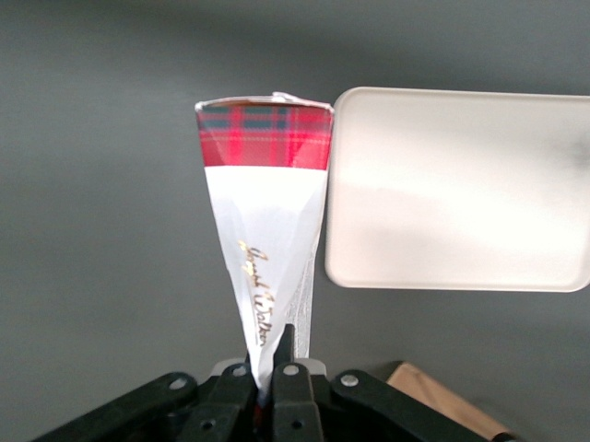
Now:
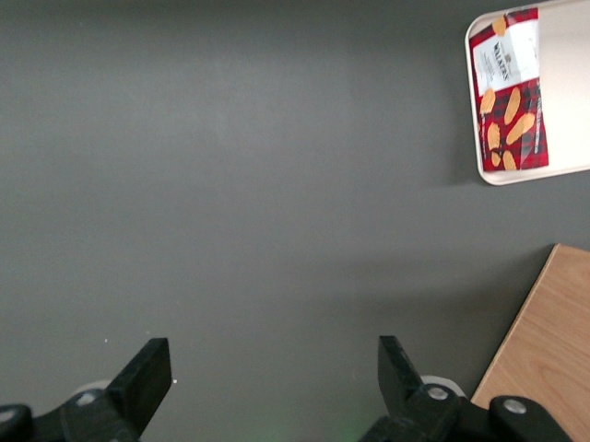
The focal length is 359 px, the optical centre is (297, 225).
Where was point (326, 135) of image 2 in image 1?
[162, 186]
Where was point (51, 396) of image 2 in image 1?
out of view
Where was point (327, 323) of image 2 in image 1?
hidden
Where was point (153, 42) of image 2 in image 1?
out of view
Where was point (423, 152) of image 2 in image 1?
hidden
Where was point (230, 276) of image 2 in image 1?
[25, 326]
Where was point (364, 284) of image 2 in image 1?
[186, 363]
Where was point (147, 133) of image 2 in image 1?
out of view
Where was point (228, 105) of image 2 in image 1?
[44, 124]
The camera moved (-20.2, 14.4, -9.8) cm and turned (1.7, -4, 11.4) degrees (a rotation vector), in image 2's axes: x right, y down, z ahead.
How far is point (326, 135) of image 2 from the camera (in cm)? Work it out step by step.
In image 1: (162, 186)
Lens distortion: small
Without the rotation = (162, 186) rotated by (-1.7, 4, -11.4) degrees = (186, 222)
Shift in x = 186 - 326 = -140 px
Pixels from centre = 186 - 297 = -111 px
Depth = (focal length · move right - pixels from centre · move ahead) / shift = (359 · (-20.2) - (-111) · (-9.8)) / (-140) = (-7251.8 - 1087.8) / (-140) = -8339.6 / (-140) = 59.6 cm
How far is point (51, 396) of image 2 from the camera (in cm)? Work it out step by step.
In image 1: out of view, so can't triangulate
Estimated depth ≈ 69.0 cm
